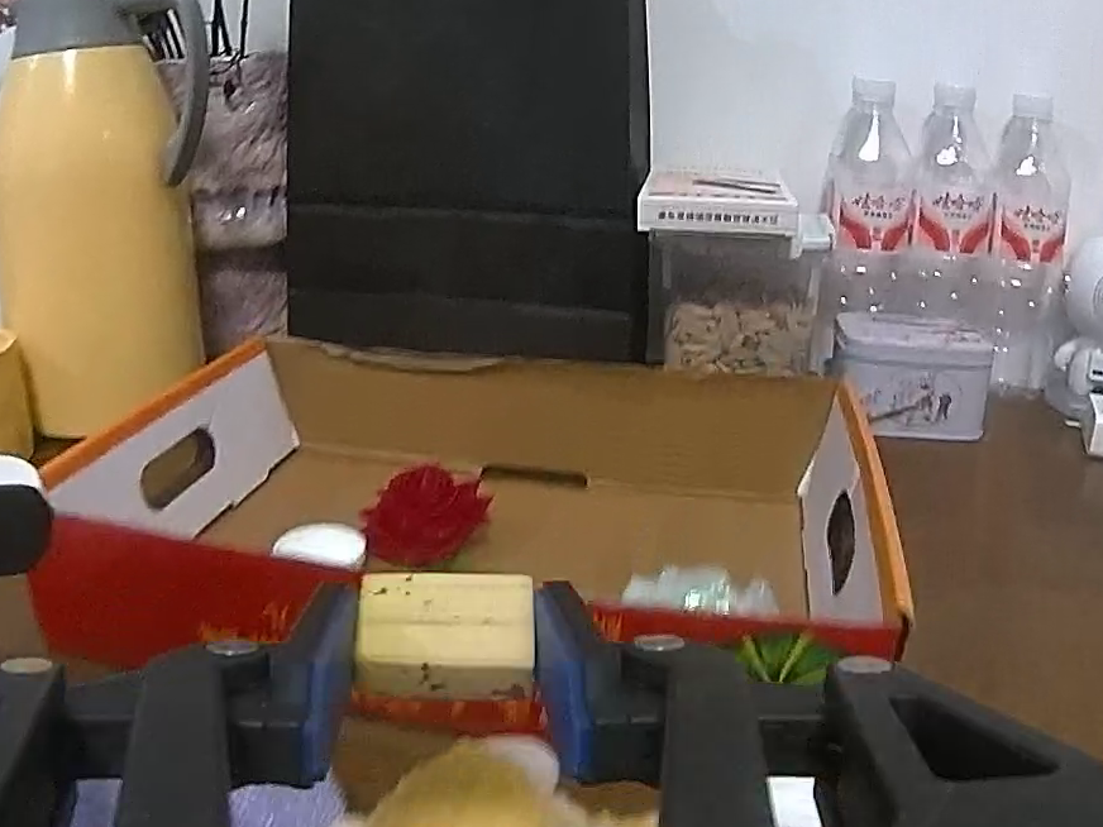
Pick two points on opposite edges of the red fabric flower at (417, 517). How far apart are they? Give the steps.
Actual size ≈ 6.0 cm
Edge pixels: (361, 517), (488, 517)
Size in the image = 488 - 361 = 127 px
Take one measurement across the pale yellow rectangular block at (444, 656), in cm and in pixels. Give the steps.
Actual size ≈ 1.8 cm
Edge pixels: (444, 573), (444, 702)
Size in the image = 702 - 573 = 129 px
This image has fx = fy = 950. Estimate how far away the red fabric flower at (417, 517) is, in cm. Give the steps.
Distance = focal length · actual size / size in the image = 950 · 6.0 / 127 = 44.9 cm
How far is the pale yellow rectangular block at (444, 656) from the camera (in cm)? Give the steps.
Distance = focal length · actual size / size in the image = 950 · 1.8 / 129 = 13.3 cm
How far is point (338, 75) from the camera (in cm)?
63.8
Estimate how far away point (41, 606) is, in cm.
35.3
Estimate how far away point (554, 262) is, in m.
0.621
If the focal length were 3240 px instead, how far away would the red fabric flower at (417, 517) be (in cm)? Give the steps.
Distance = focal length · actual size / size in the image = 3240 · 6.0 / 127 = 153.1 cm
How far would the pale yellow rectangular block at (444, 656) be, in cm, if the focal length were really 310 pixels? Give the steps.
Distance = focal length · actual size / size in the image = 310 · 1.8 / 129 = 4.3 cm
